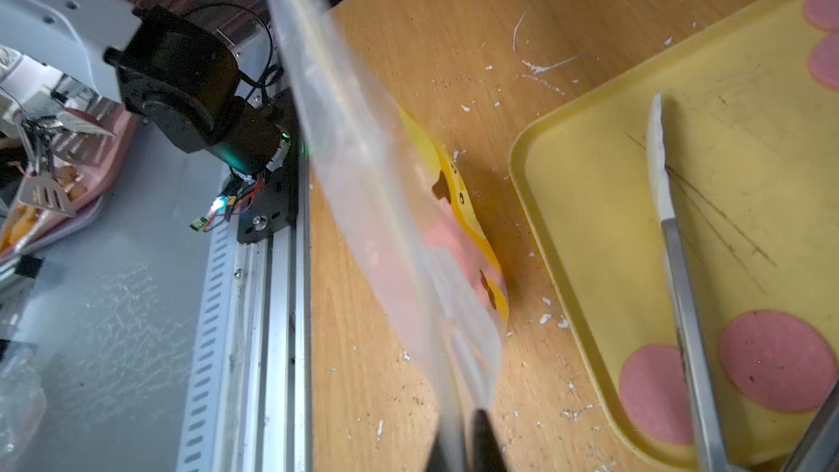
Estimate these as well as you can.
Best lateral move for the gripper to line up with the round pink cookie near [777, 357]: right.
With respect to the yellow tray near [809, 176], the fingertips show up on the left side of the frame.
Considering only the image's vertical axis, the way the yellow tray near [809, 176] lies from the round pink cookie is up.
